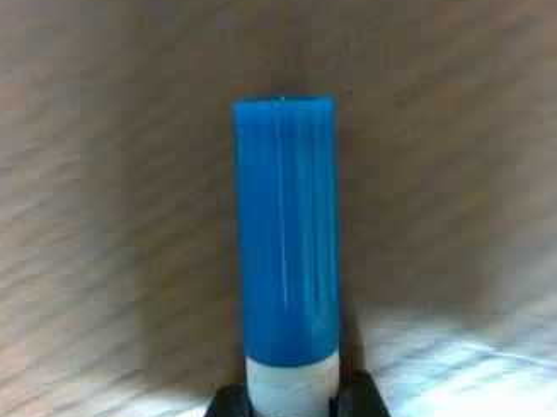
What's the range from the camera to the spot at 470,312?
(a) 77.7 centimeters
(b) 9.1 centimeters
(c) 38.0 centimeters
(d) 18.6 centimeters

b

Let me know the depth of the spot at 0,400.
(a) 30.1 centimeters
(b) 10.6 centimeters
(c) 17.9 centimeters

b

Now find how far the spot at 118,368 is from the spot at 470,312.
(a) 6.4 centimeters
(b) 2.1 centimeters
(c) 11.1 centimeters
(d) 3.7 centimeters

a

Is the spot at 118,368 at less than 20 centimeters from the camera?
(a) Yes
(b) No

a

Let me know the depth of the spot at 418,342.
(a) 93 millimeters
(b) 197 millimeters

a

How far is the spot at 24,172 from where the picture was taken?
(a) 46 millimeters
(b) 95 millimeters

b

